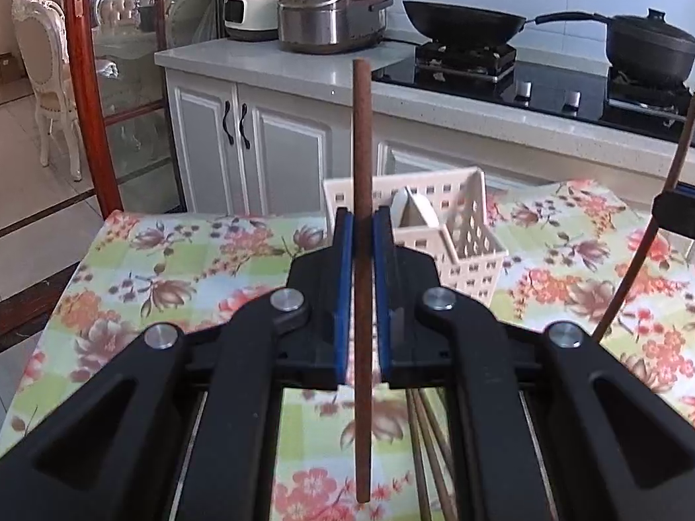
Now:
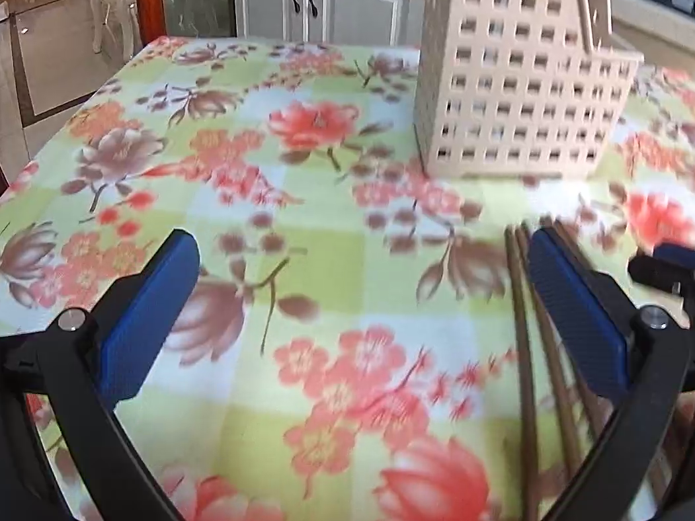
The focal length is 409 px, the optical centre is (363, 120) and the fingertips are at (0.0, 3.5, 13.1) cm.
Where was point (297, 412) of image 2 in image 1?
out of view
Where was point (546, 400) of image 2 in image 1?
[435, 504]
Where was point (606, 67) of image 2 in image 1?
[474, 267]
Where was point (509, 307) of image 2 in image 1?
[408, 445]
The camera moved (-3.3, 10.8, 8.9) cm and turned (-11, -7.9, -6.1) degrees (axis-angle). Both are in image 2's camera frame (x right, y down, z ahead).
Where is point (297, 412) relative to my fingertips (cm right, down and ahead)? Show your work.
Match in image 1: out of view, so can't triangulate
Depth ≈ 14.2 cm
Right of the camera ≈ -2.8 cm
Down from the camera ≈ 12.6 cm
From the fingertips = (right, down, depth) - fingertips = (-2.8, 12.6, 14.2) - (0.0, 3.5, 13.1) = (-2.8, 9.1, 1.1) cm
Would the fingertips close on that exact spot? no
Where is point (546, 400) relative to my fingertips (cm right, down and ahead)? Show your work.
Match in image 1: (435, 504)
Lens distortion: too large to triangulate
Depth ≈ 14.4 cm
Right of the camera ≈ 8.6 cm
Down from the camera ≈ 13.2 cm
From the fingertips = (right, down, depth) - fingertips = (8.6, 13.2, 14.4) - (0.0, 3.5, 13.1) = (8.6, 9.7, 1.3) cm
Would the fingertips close on that exact spot? no
